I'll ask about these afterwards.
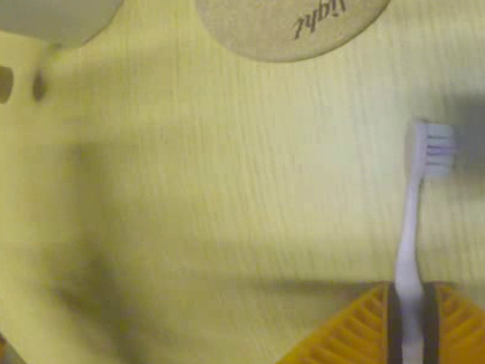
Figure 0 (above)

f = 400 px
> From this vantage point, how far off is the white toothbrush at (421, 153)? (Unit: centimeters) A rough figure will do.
11 centimeters
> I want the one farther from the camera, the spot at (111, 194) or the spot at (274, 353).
the spot at (111, 194)
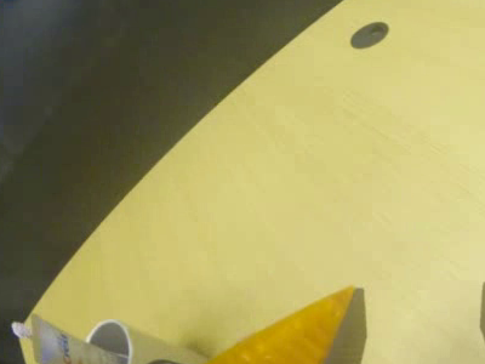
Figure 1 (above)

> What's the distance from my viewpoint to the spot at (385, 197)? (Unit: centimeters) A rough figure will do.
34 centimeters
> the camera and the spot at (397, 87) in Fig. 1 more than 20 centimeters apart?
yes
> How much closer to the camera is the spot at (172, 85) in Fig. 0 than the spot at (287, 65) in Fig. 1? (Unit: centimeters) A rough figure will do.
44 centimeters
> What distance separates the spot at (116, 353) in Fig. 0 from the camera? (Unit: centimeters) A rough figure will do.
20 centimeters
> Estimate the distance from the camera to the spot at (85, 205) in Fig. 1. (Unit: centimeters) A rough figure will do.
68 centimeters
